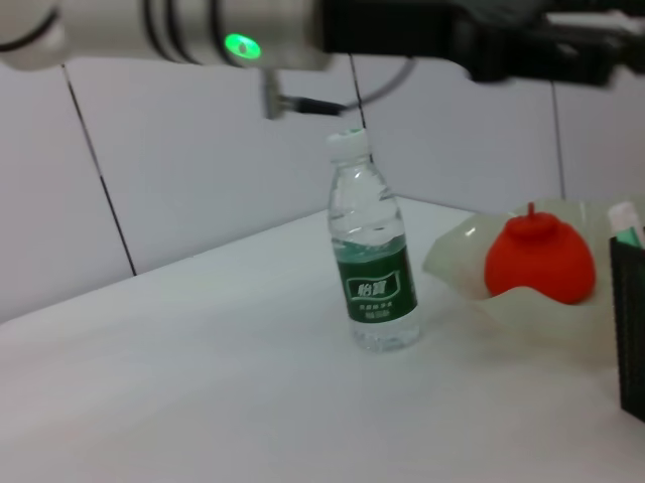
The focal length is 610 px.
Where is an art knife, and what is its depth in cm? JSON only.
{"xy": [626, 219], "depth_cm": 33.7}
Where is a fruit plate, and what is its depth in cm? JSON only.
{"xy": [454, 257], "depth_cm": 54.8}
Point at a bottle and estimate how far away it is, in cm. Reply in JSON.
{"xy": [374, 266], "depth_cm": 47.7}
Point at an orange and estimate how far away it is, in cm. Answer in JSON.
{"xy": [538, 257], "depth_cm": 49.3}
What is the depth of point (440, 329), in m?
0.52
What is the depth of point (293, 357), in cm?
52.8
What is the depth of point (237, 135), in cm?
90.2
